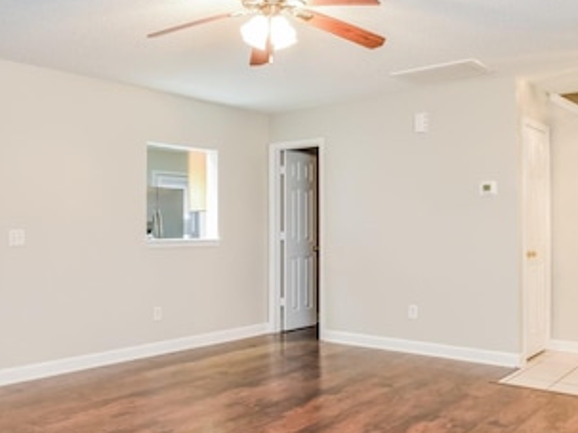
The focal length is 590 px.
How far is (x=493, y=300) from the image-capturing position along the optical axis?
5217mm

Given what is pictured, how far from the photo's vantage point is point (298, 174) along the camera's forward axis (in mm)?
6941

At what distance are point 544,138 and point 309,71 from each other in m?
2.45

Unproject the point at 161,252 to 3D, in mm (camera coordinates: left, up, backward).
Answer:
(1228, -349, -5573)

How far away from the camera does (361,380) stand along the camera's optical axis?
4613 millimetres

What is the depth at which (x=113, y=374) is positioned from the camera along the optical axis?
469 centimetres

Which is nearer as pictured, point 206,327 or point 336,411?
point 336,411

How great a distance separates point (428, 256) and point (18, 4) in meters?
3.99

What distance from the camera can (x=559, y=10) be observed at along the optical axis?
3521 mm

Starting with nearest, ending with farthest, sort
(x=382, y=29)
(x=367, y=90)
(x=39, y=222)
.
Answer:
(x=382, y=29)
(x=39, y=222)
(x=367, y=90)

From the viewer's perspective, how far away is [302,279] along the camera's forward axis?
7001 millimetres

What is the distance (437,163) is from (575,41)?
66.4 inches

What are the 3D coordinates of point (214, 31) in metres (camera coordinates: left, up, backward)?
(0.48, 1.18, -3.77)

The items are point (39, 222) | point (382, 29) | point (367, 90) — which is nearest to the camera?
point (382, 29)

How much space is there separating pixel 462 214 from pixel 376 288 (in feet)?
3.75

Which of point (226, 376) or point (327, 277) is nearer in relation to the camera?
point (226, 376)

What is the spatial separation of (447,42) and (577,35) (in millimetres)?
808

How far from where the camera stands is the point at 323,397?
414cm

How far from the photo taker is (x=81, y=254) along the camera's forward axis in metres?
4.92

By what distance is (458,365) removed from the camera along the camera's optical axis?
5135 mm

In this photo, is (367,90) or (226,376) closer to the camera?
(226,376)

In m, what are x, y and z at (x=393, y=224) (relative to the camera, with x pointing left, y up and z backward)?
(-1.01, -0.08, -5.83)

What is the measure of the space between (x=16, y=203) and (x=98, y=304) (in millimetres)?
1126
